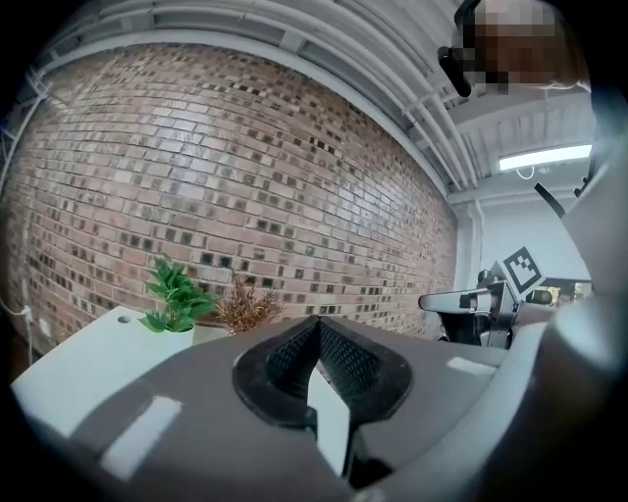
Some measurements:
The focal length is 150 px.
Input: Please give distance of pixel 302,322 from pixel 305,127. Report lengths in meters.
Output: 0.942 meters
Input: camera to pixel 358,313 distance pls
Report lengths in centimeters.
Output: 88.5 centimeters
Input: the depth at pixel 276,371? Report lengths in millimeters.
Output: 59 millimeters
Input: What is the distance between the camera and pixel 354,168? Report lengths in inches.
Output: 33.8 inches
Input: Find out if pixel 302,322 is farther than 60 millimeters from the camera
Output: yes
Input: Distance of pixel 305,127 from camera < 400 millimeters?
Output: no
